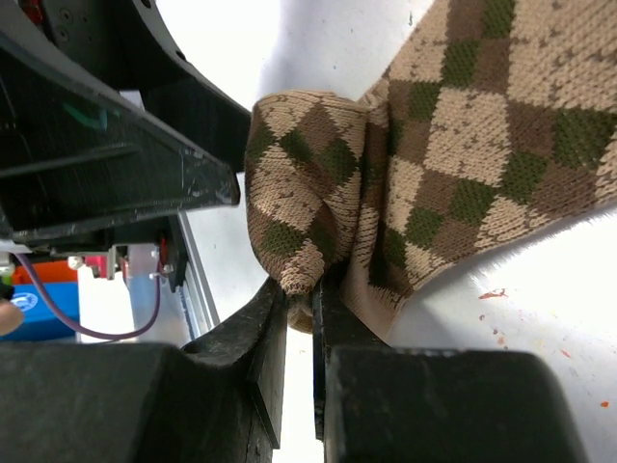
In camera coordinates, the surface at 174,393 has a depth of 3.3 centimetres.
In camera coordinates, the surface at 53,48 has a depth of 12.6 centimetres.
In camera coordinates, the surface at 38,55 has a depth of 11.8 centimetres.
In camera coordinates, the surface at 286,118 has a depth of 12.9 centimetres.
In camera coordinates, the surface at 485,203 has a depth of 10.2 centimetres.
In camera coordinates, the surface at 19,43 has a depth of 11.6 centimetres.
